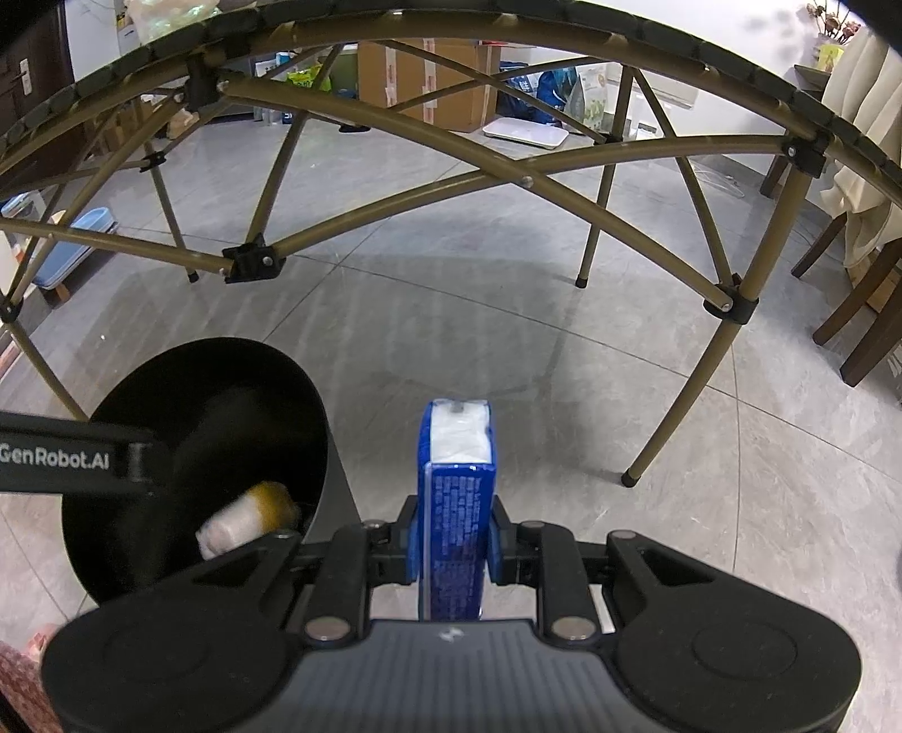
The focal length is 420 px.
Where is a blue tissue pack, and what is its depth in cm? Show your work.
Position in the image: (457, 490)
Edges: (420, 509), (491, 510)
Apparent span = √((491 - 420)² + (510 - 509)²) = 71 px
Actual span ≈ 2.0 cm
Distance from the camera = focal length × actual span / apparent span = 420 × 2.0 / 71 = 11.8 cm
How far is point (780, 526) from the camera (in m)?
0.49
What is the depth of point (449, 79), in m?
1.22
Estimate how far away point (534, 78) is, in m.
1.46
